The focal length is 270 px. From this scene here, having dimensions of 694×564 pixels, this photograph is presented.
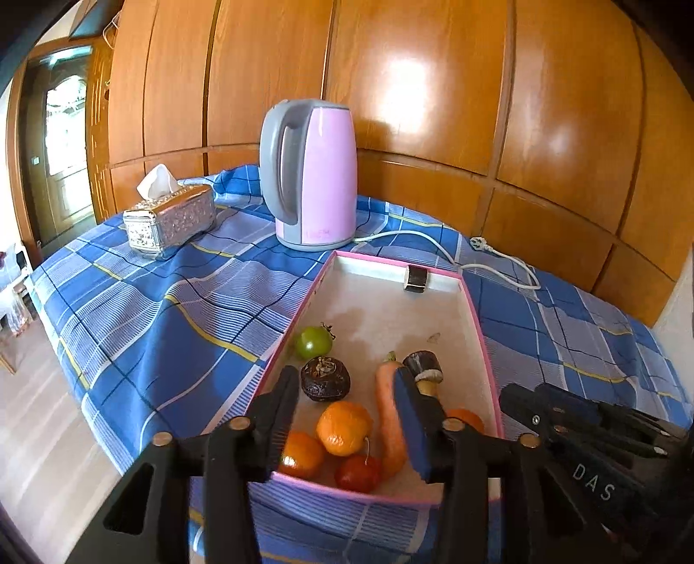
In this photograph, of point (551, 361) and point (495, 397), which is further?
point (551, 361)

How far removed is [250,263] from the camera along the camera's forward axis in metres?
0.374

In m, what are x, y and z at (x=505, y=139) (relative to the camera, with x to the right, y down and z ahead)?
(0.327, -0.332, 0.394)

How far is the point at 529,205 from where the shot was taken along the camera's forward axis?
0.448m

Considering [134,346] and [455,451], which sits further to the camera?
[134,346]

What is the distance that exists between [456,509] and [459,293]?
32.4 centimetres

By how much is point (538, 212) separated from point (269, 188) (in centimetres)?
54.2

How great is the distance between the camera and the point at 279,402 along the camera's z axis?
0.089 meters

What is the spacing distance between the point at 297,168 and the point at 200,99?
1.836 ft

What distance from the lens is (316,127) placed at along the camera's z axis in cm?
31.4

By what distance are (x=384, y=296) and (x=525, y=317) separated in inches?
8.97

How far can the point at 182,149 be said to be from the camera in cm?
62.8

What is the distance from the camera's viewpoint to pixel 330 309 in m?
0.306

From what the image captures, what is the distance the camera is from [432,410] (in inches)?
3.33

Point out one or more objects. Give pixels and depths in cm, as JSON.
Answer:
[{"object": "small red fruit", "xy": [358, 473], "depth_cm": 14.1}, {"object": "carrot", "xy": [388, 416], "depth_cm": 18.0}, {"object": "dark wrinkled fruit", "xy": [325, 378], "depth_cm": 20.0}, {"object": "pink kettle", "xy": [309, 173], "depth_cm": 34.9}, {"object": "green tomato", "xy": [313, 341], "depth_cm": 22.6}, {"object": "silver tissue box", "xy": [171, 216], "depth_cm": 37.2}]

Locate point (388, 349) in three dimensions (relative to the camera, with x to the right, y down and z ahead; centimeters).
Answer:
(4.4, 4.7, 26.2)

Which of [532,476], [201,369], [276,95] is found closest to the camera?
[532,476]

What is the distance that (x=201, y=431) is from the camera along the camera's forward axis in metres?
0.167
